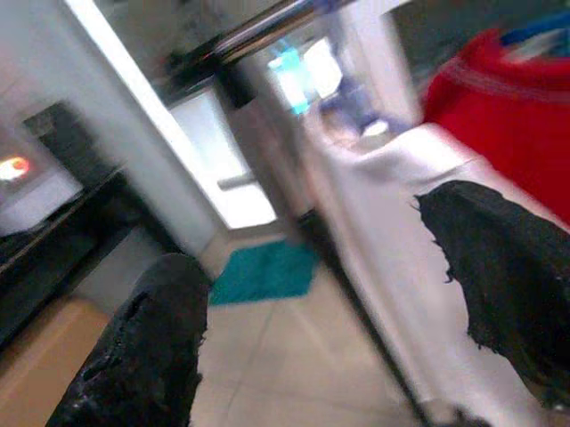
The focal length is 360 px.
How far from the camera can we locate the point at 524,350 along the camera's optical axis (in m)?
0.07

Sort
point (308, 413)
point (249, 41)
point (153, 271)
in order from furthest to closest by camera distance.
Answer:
1. point (308, 413)
2. point (249, 41)
3. point (153, 271)

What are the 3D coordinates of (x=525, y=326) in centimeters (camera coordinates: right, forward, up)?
(4.4, 6.7, -2.2)

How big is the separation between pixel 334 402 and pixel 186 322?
0.94 metres

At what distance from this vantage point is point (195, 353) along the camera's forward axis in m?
0.08

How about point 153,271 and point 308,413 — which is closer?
point 153,271

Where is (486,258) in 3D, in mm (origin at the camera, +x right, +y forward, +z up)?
(42, 76, -11)

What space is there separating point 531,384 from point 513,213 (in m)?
0.03

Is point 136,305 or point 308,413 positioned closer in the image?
point 136,305

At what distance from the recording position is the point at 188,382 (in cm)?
7.2

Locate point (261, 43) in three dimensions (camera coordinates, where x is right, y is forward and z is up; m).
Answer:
(-0.018, 0.272, 0.124)

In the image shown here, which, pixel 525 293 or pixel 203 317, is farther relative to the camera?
pixel 203 317

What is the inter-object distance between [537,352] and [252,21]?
26.7 centimetres

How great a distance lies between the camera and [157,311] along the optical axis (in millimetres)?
73

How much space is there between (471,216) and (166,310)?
0.07 m

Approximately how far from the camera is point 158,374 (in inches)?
2.63

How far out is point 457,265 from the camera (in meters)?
0.09

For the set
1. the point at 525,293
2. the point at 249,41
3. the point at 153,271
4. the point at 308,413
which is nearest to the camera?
the point at 525,293

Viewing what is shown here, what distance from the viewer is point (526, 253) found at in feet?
0.21

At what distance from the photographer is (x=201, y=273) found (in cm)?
9.8

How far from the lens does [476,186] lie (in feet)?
0.28
